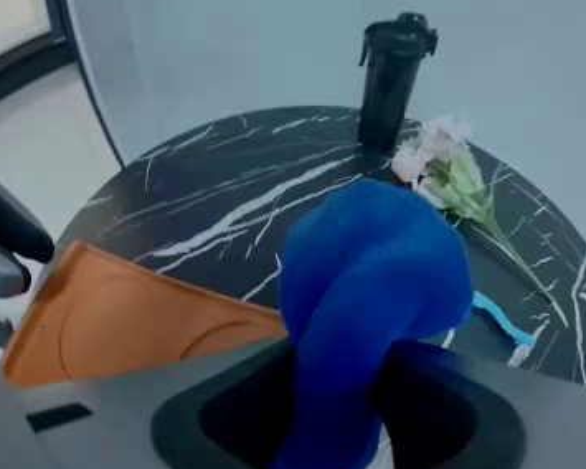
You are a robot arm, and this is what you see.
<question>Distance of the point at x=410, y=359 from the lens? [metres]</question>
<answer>~0.068 metres</answer>
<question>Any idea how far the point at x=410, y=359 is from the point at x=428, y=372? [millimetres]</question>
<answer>~9 millimetres</answer>
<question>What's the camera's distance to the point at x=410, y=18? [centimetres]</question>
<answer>~24.1 centimetres</answer>
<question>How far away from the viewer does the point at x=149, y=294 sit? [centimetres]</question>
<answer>~16.4 centimetres</answer>
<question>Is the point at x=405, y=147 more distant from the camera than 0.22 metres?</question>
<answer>yes</answer>
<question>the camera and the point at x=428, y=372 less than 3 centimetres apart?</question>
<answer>no</answer>
